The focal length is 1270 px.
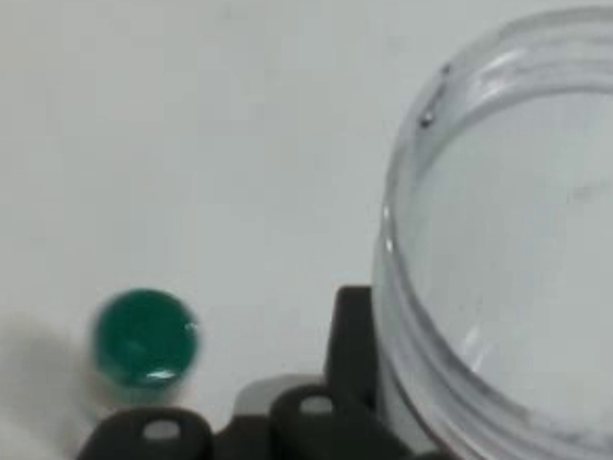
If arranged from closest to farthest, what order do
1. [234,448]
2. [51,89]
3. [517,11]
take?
[234,448] < [51,89] < [517,11]

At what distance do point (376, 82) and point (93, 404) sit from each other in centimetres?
25.2

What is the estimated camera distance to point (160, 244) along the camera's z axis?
564 mm

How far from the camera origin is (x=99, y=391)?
0.436 m

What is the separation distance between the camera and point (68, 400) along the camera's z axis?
0.521m

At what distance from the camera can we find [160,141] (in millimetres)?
590

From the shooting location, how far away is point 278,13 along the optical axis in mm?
640

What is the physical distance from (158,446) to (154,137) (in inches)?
18.04

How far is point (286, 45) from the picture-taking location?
2.074 feet

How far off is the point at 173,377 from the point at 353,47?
26.5 centimetres

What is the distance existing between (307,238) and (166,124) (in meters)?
0.085

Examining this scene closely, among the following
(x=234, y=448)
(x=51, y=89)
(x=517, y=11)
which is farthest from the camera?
(x=517, y=11)

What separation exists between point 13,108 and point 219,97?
0.095 m

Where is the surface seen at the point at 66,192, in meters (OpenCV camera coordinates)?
(-0.106, -0.017, 0.567)

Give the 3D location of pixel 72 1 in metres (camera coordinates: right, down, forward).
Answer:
(-0.112, -0.110, 0.616)

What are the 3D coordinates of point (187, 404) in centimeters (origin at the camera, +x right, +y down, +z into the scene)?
(-4.9, 7.2, 53.1)

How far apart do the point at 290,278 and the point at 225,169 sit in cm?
6.2

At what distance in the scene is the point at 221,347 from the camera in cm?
54.6

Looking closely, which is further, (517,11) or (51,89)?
(517,11)

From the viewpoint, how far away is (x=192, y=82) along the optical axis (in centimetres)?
60.9

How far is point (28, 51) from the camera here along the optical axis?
0.597 meters
